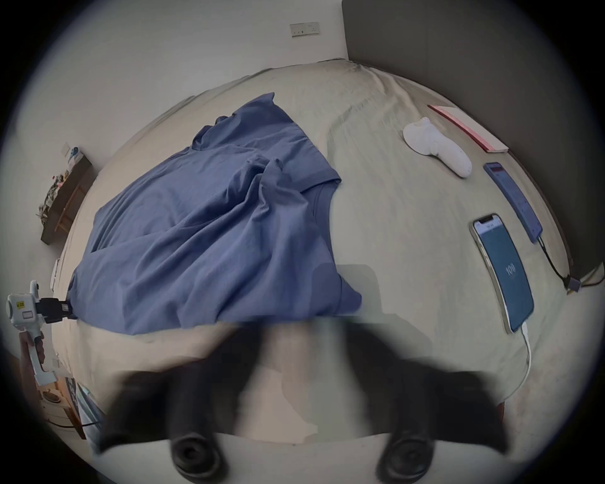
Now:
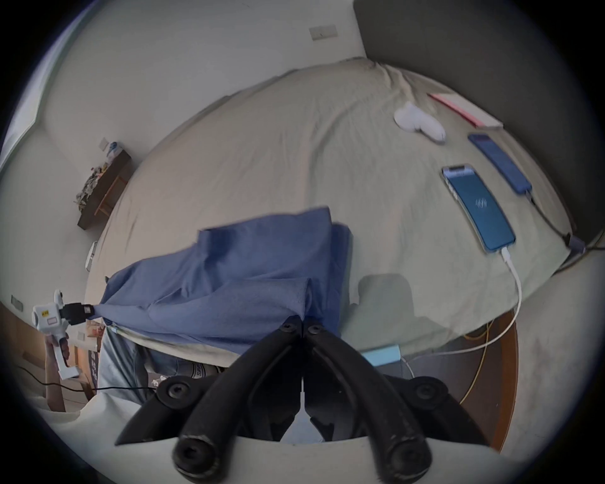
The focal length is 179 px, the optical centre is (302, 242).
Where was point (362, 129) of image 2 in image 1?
[366, 148]
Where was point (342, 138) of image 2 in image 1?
[340, 161]
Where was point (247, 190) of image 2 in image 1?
hidden
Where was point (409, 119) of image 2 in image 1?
[424, 140]
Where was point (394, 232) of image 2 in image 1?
[427, 330]
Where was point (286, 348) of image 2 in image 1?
on the gripper
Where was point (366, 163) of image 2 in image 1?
[382, 208]
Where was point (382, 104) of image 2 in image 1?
[382, 113]
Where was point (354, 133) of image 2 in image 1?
[356, 153]
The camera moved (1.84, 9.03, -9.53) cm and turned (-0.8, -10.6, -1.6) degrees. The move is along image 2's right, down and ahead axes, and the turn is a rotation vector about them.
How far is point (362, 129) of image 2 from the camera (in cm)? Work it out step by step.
Same point in image 1: (366, 148)
Lens distortion: too large to triangulate
Depth ≈ 30.8 cm
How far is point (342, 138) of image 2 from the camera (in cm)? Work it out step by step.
Same point in image 1: (340, 161)
Lens distortion: too large to triangulate
Depth ≈ 30.6 cm
